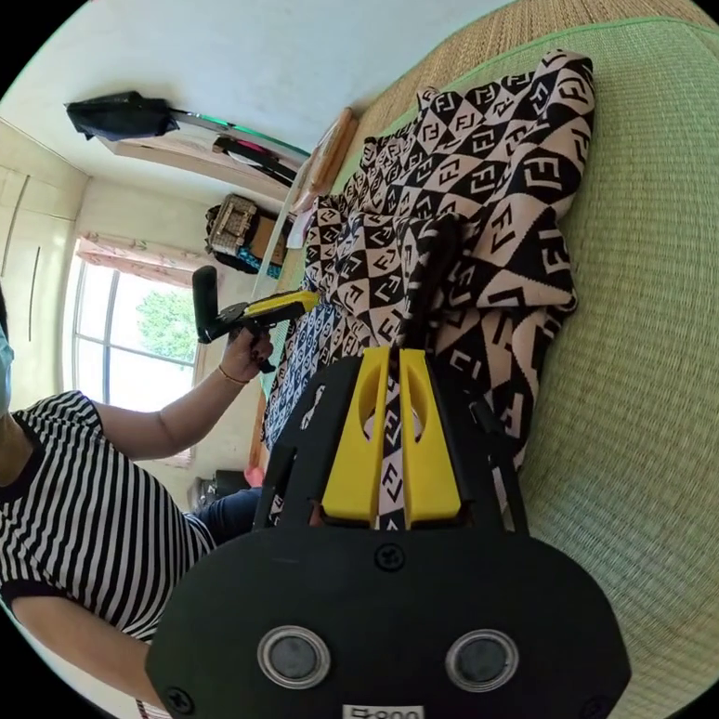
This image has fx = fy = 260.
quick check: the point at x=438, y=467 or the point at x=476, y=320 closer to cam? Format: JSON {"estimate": "point at x=438, y=467"}
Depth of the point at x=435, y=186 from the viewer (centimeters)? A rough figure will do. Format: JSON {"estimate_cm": 18}
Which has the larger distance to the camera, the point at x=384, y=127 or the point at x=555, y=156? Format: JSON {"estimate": "point at x=384, y=127"}
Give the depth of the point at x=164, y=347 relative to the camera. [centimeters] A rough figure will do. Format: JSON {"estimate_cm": 259}
